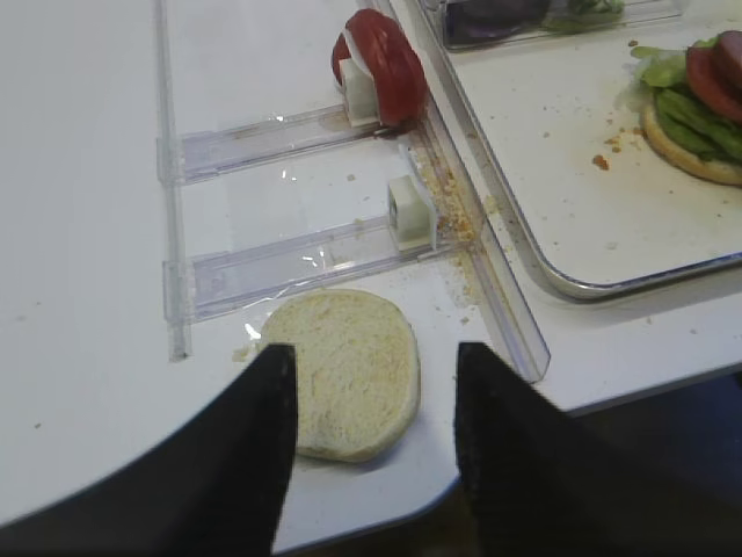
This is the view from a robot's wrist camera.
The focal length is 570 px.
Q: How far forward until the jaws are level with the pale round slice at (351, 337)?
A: 148 mm along the approach axis.
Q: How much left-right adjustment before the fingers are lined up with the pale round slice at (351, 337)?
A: Looks like 10 mm left.
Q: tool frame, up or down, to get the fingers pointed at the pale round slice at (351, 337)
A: Move the gripper down.
